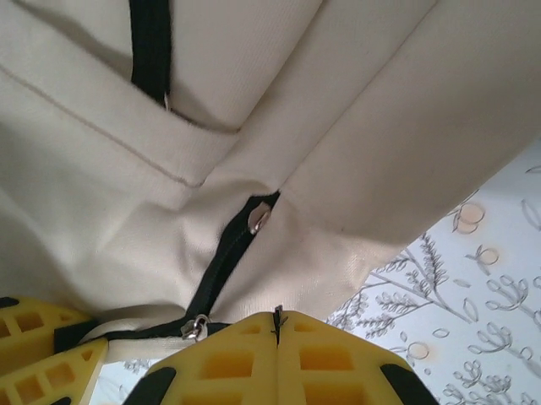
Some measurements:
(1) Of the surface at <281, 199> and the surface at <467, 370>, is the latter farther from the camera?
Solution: Yes.
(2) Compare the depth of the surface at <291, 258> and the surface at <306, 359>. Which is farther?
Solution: The surface at <291, 258>.
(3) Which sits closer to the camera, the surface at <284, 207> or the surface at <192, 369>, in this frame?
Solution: The surface at <192, 369>.
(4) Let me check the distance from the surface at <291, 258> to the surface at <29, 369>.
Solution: 4.5 in.
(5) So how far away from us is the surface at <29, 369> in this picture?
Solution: 5.1 in.
